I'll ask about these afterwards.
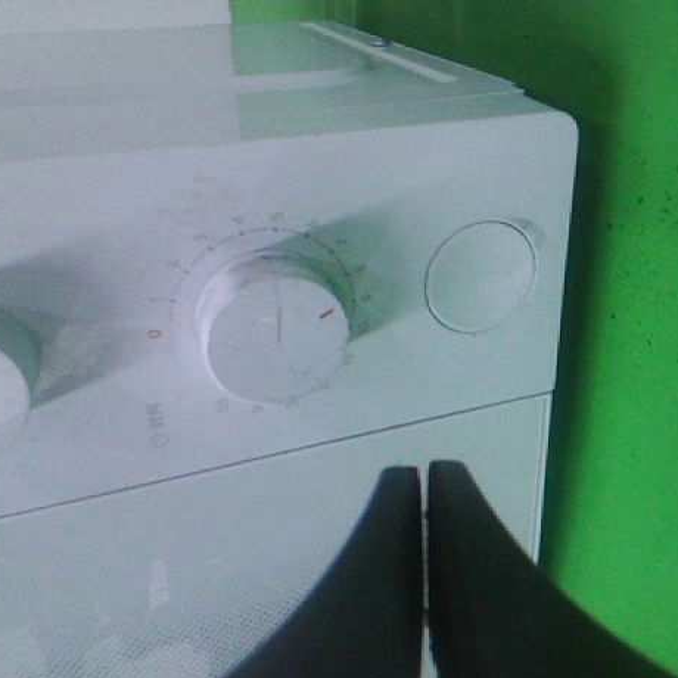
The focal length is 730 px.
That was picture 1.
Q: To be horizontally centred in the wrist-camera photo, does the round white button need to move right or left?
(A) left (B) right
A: A
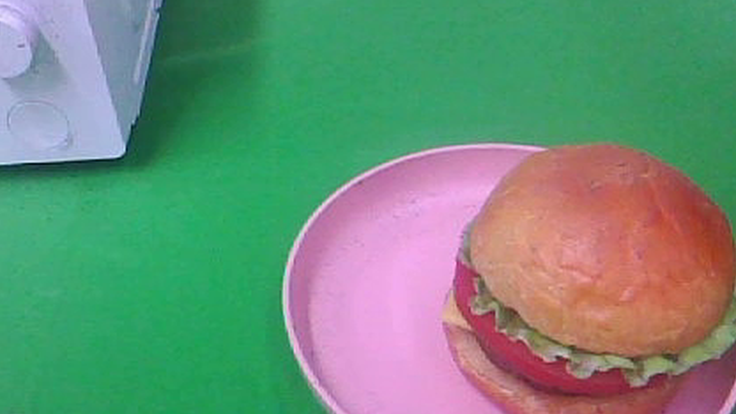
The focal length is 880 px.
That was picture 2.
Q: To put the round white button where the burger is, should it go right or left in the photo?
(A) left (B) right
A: B
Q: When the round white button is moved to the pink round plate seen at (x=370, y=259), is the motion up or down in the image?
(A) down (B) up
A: A
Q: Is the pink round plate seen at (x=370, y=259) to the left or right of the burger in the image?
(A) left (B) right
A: A
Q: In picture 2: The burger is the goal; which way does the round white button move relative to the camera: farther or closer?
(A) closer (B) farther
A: A
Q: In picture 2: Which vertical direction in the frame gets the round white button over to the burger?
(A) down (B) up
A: A
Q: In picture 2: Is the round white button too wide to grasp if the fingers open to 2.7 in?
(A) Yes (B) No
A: B
